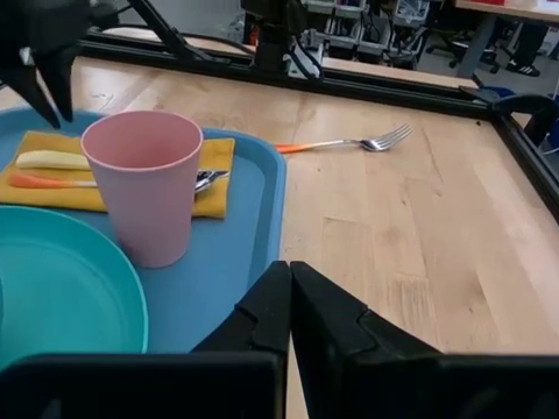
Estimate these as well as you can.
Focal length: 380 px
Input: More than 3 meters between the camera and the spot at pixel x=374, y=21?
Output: No
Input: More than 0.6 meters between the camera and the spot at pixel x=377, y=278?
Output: No
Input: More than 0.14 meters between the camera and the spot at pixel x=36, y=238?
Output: Yes
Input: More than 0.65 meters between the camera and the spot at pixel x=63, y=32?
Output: No
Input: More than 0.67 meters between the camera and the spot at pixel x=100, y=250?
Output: No
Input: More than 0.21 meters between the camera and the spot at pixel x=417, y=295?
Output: Yes
